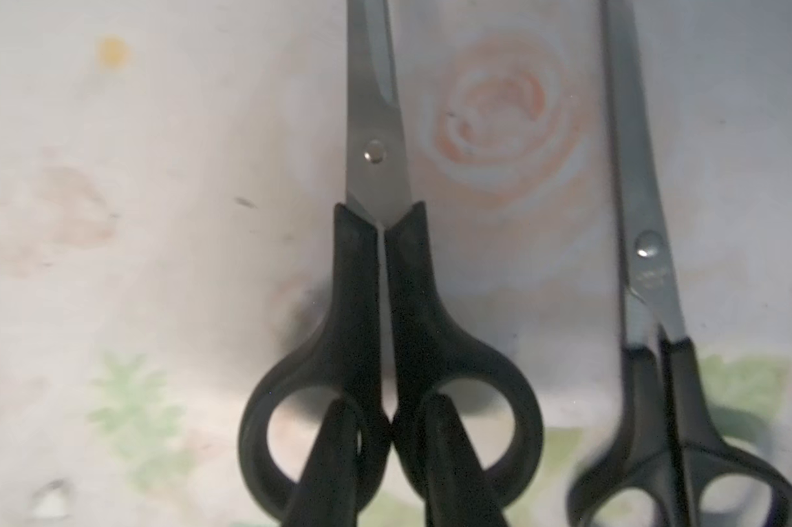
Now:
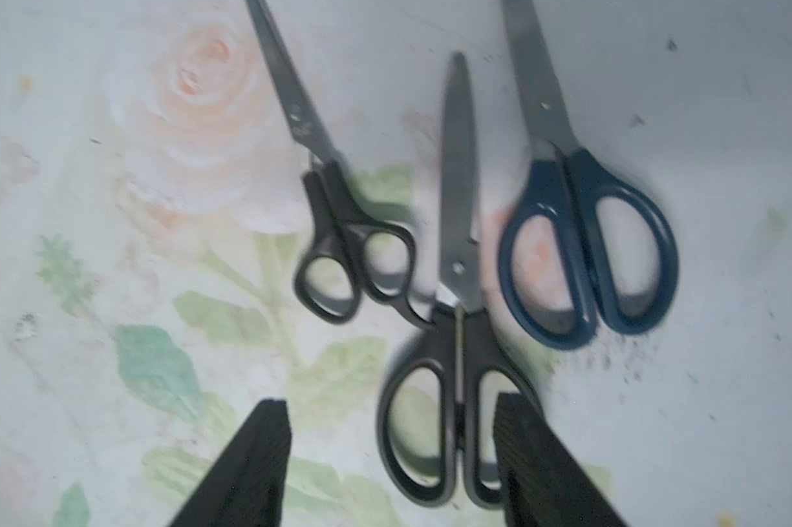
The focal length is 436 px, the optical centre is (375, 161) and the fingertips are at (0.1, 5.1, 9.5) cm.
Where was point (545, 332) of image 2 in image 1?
out of view
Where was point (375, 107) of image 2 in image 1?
[764, 259]
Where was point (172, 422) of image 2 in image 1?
out of view
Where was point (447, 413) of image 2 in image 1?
out of view
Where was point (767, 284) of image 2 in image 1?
out of view
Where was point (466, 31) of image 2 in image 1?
out of view
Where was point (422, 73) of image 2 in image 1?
out of view
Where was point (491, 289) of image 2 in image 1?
out of view
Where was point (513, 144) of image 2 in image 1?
out of view
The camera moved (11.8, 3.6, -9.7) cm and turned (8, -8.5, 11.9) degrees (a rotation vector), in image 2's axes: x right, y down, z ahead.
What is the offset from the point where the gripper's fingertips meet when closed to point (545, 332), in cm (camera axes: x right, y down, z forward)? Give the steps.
Match in image 1: out of view, so can't triangulate
Depth by eye ≈ 17.3 cm
Right of the camera ≈ 6.7 cm
Down from the camera ≈ 6.3 cm
From the fingertips = (right, down, depth) − fingertips = (6.7, 6.3, 17.3) − (0.1, 5.1, 9.5) = (6.6, 1.2, 7.8) cm
Would the fingertips close on that exact spot? no
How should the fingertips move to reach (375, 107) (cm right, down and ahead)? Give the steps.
Match in image 1: (764, 259)
Lens distortion: small
Without the rotation = (764, 259) rotated by (-8, 8.5, -11.9) degrees = (938, 239)
Parallax in x = 938 − 375 = 563 px
Pixels from centre = 938 − 375 = 563 px
Depth = (focal length × move right − pixels from centre × move ahead) ÷ parallax = (436 × 11.8 − 563 × (-9.7)) ÷ 563 = (5144.8 − (-5461.1)) ÷ 563 = 10605.9 ÷ 563 = 18.8 cm
Right of the camera = (x − centre x) × depth ÷ focal length = (375 − 375) × 18.8 ÷ 436 = 0.0 cm
Down from the camera = (y − centre y) × depth ÷ focal length = (107 − 161) × 18.8 ÷ 436 = -2.3 cm
From the fingertips = (right, down, depth) − fingertips = (0.0, -2.3, 18.8) − (0.1, 5.1, 9.5) = (-0.1, -7.4, 9.3) cm
Would the fingertips close on that exact spot? no
